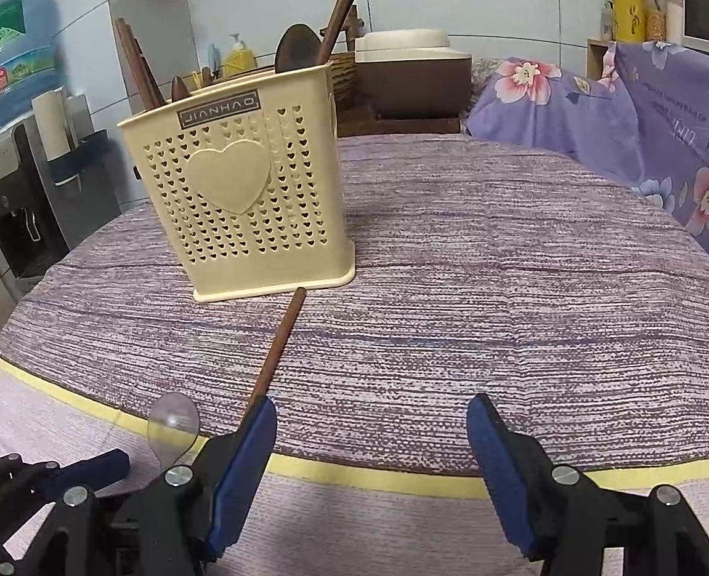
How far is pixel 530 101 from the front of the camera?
0.616 m

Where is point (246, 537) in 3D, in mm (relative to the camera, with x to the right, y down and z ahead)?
(-51, 114, 141)

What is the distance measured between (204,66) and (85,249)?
0.911 m

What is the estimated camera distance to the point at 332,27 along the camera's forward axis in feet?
0.679

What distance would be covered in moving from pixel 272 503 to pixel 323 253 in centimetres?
17.0

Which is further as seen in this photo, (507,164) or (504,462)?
(507,164)

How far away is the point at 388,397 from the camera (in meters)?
0.198

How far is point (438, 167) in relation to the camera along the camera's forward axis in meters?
0.446

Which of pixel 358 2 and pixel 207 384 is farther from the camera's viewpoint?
pixel 358 2

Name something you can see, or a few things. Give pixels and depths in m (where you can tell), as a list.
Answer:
- chopstick [275,349]: 0.235 m
- spoon [174,421]: 0.200 m
- round table [493,289]: 0.253 m
- water dispenser [15,92]

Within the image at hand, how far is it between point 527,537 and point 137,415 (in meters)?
0.232

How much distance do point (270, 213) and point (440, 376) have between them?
151mm

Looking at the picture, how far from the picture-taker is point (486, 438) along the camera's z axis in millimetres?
97

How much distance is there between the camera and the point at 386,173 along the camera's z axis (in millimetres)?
450

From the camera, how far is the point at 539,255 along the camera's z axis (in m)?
0.274

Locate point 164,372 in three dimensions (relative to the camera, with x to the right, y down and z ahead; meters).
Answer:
(-0.132, 0.057, 0.234)

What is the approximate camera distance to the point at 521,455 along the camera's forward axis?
0.268 feet

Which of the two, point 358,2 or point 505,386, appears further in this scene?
point 358,2
